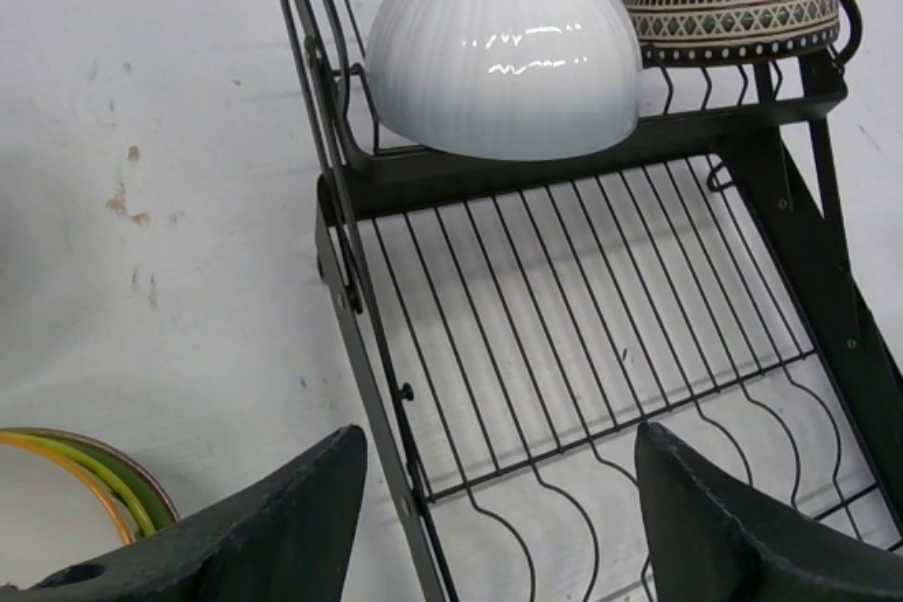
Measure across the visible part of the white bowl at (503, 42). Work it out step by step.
Real span ≈ 10.7 cm
Edges: (366, 43), (638, 43)
Span in the image = 638 - 366 = 272 px
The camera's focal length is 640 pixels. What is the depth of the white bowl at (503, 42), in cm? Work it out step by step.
Depth = focal length × real span / span in the image = 640 × 10.7 / 272 = 25.2 cm
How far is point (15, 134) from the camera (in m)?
0.32
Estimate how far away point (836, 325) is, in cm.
39.6
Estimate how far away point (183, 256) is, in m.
0.33
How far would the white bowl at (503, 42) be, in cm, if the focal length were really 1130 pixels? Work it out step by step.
Depth = focal length × real span / span in the image = 1130 × 10.7 / 272 = 44.5 cm
